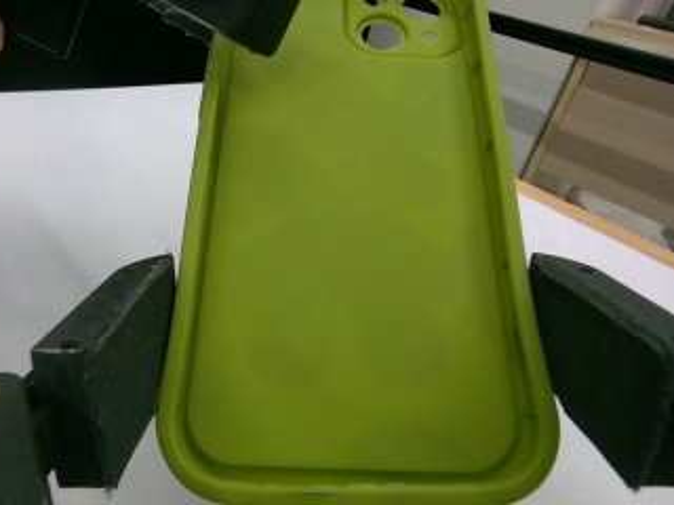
Where along the depth axis is the case at pixel column 350, row 261, counting from the camera?
about 10cm
Need depth of the point at column 41, row 327 from the camera.
about 19cm
Need to know if the point at column 569, row 243 is further from the camera than the point at column 521, row 186.
no
Is the point at column 643, row 209 set back farther from the camera than the point at column 230, row 384?
yes
What's the z-distance of the point at column 266, row 261 from the camera?
about 10cm
I want to know how far the point at column 274, row 91 is from the camera.
about 12cm
How far do you reckon the point at column 569, row 243 is from the case at pixel column 350, row 261?
about 34cm
